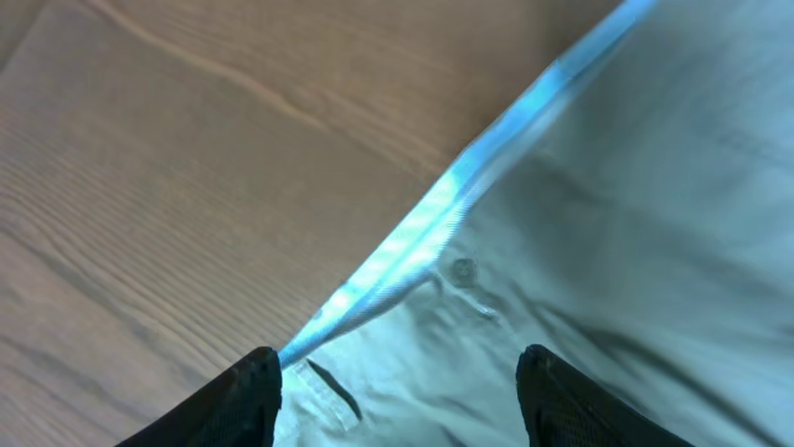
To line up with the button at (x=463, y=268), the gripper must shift right.
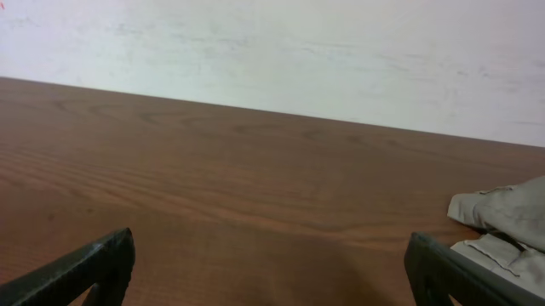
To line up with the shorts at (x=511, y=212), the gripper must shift right.
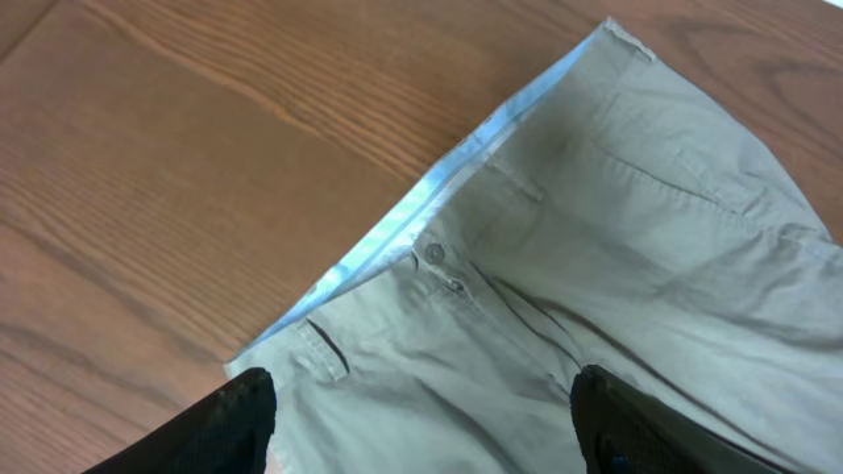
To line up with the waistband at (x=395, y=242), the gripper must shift left.
